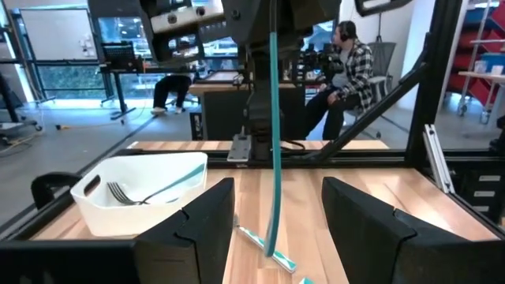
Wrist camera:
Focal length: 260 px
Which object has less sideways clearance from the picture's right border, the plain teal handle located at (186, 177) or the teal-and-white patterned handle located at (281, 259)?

The teal-and-white patterned handle.

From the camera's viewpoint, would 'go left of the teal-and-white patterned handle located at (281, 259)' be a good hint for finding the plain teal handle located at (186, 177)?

Yes.

